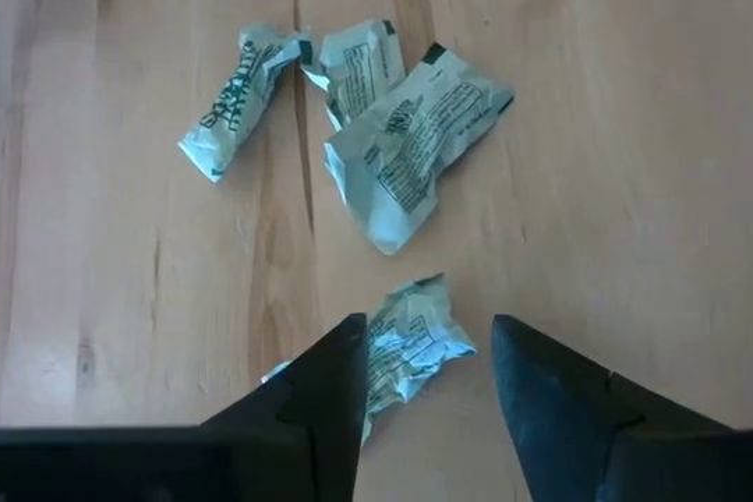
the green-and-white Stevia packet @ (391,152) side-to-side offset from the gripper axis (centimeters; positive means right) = -1.0
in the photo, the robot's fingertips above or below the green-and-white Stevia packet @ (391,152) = below
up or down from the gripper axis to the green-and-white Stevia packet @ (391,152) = up
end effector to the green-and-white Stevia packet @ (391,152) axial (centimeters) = 2.6
